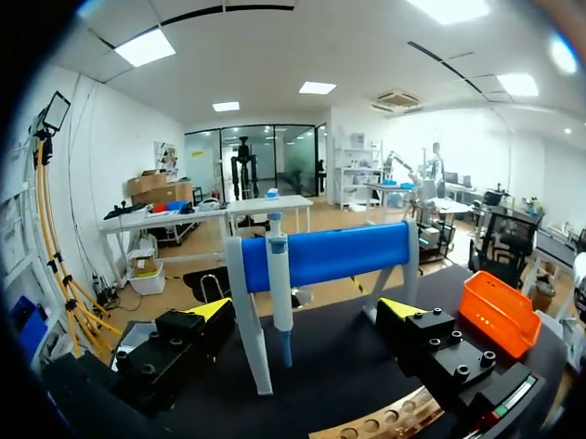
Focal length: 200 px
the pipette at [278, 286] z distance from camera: 0.7 feet
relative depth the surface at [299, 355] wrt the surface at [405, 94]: -8.0 feet
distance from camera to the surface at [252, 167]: 10.0 feet
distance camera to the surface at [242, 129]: 17.2 feet
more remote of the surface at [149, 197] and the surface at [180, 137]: the surface at [180, 137]
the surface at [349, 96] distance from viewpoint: 11.4 feet
